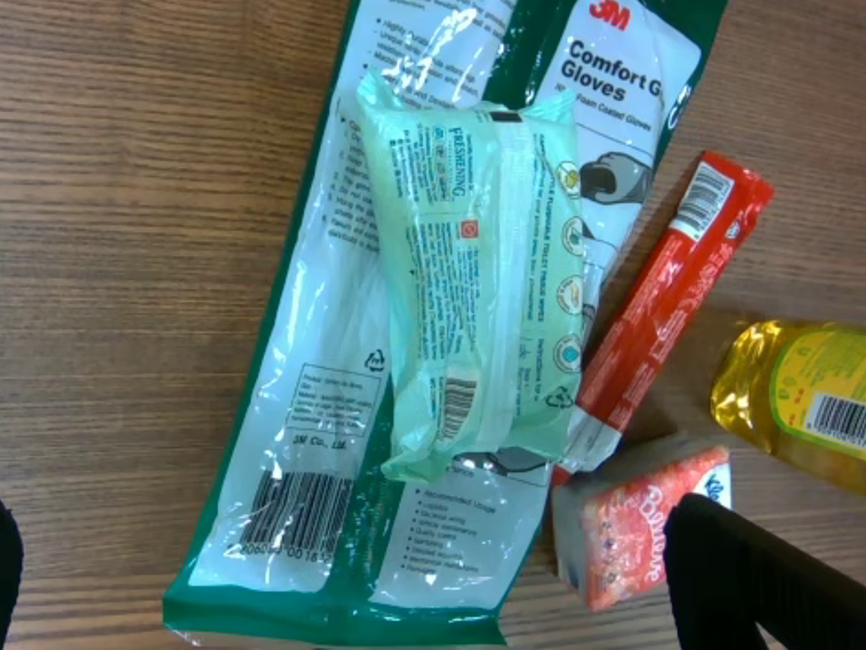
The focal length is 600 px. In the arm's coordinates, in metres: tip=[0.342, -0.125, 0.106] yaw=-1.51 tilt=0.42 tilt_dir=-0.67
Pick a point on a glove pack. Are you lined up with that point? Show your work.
Glove pack: at (303, 412)
Where the gripper would land: (264, 378)
Gap right in the image: about 0.012 m
Gap up in the image: about -0.012 m
Image right, in the arm's axes = (cos(yaw), sin(yaw)) = (cos(-1.51), sin(-1.51)) = (0.061, -0.998)
Image up, in the arm's axes = (-sin(yaw), cos(yaw)) = (0.998, 0.061)
Move = gap right * image right + gap up * image up = 0.012 * (0.061, -0.998) + (-0.012) * (0.998, 0.061) = (-0.011, -0.013) m
Target = tip + move = (0.342, -0.125) + (-0.011, -0.013) = (0.331, -0.138) m
Length of the move = sqrt((-0.011)^2 + (-0.013)^2) = 0.017 m
Lined up (within 0.02 m)? 0.017 < 0.02, so yes
